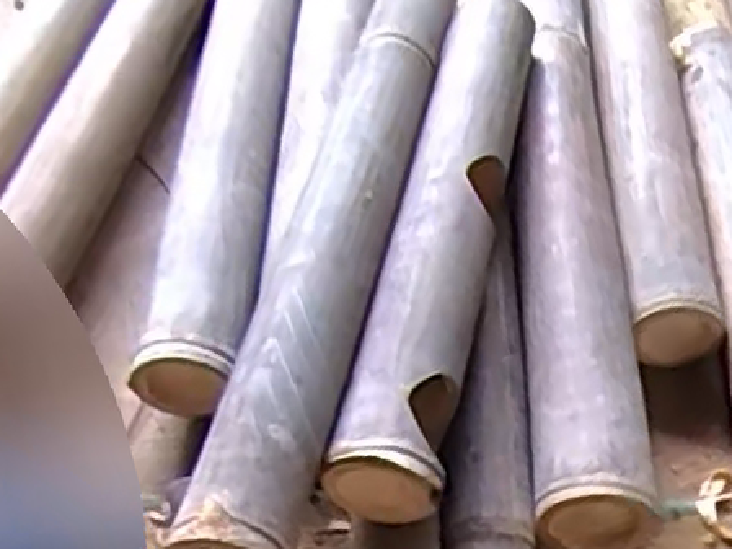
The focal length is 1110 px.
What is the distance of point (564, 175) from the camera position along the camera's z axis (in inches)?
35.03

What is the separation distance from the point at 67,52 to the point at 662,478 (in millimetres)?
635

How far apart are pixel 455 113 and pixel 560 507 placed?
0.313 meters

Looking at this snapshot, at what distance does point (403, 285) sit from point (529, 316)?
0.112 meters

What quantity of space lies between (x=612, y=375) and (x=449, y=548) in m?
0.164

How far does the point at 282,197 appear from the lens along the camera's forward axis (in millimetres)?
856

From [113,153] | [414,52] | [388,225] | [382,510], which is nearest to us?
[382,510]

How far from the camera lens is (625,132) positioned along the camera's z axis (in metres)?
0.942

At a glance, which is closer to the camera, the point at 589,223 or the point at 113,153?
the point at 589,223

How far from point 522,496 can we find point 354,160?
268mm

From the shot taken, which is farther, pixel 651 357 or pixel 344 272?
pixel 651 357

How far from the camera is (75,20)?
1.021m

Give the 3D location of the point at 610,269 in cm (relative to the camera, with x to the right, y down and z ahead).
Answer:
(18.5, -0.4, 83.7)

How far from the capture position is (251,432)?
0.642 meters

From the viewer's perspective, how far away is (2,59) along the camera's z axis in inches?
40.55

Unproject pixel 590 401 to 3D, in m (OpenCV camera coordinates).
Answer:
(0.151, 0.085, 0.743)

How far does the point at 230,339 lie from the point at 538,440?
226 mm

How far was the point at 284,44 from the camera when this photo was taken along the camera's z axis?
105.5 centimetres

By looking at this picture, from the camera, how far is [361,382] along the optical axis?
708 mm

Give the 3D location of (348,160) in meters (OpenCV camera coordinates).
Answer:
(-0.013, -0.083, 0.812)

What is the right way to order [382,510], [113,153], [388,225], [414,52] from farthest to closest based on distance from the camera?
[113,153] > [414,52] > [388,225] > [382,510]

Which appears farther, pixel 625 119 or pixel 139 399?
pixel 625 119

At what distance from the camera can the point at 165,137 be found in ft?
3.303
